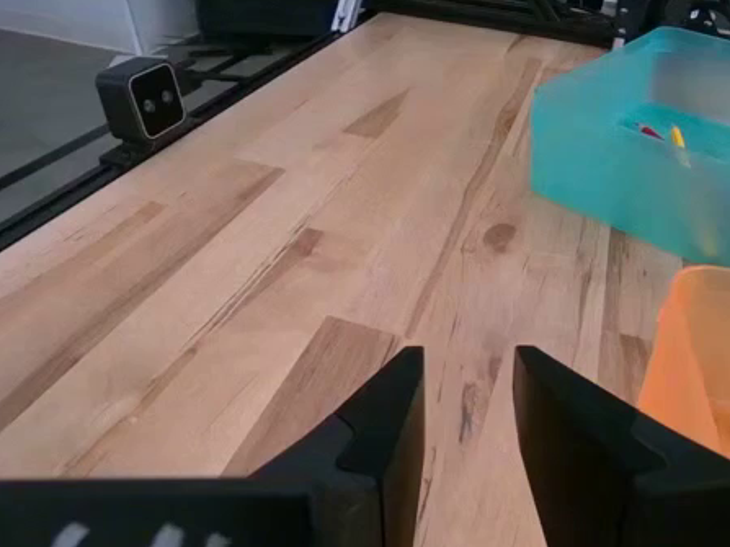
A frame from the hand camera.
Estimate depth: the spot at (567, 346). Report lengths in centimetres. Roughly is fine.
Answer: 25 centimetres
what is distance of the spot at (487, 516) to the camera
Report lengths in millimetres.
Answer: 193 millimetres
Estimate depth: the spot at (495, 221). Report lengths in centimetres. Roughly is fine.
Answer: 33 centimetres
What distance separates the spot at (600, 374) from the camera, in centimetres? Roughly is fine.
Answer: 24 centimetres
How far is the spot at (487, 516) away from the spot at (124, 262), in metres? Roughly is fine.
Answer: 0.23 metres
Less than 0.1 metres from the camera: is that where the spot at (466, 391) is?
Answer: No
